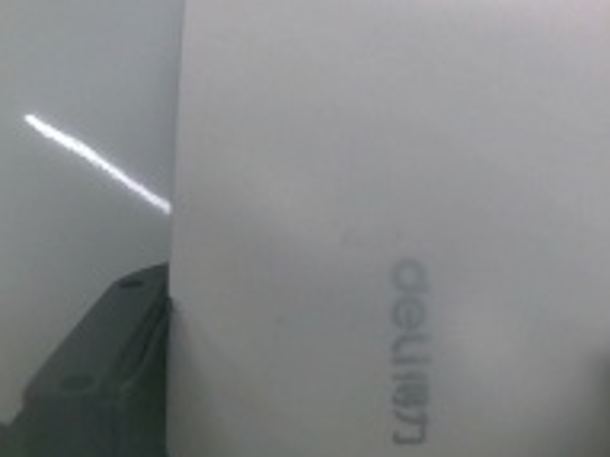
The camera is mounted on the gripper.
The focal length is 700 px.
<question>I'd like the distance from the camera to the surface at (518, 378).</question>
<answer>Looks like 81 millimetres.</answer>
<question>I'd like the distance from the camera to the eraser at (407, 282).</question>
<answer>Looks like 84 millimetres.</answer>
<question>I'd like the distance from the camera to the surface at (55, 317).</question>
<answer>Looks like 126 millimetres.</answer>
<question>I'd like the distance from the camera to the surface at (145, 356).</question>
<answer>Looks like 76 millimetres.</answer>
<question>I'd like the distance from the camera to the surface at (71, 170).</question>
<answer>Looks like 127 millimetres.</answer>
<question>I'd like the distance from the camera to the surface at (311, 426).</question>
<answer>Looks like 82 millimetres.</answer>
